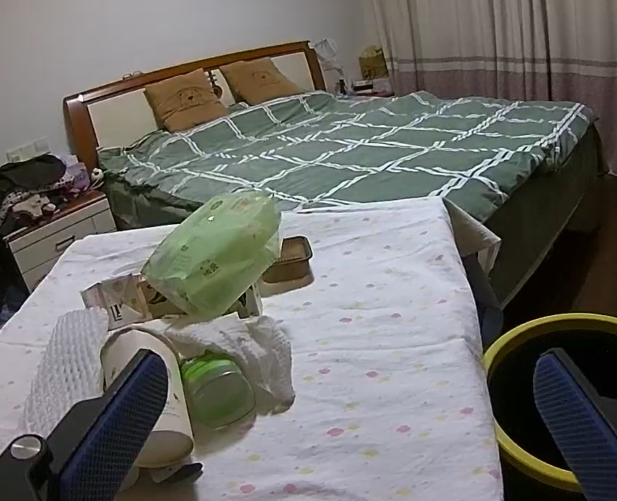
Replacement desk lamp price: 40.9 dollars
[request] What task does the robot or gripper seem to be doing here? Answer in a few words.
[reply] Clearing items off a table
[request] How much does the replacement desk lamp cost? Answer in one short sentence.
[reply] The replacement desk lamp costs 40.9 dollars.
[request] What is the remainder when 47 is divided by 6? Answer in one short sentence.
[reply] The remainder is 5.
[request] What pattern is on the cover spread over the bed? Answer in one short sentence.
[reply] It has white crisscrossing lines on a green background.
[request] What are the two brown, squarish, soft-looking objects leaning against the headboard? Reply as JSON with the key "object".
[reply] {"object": "pillows"}
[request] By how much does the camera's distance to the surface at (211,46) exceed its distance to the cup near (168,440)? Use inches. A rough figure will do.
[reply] 98 inches
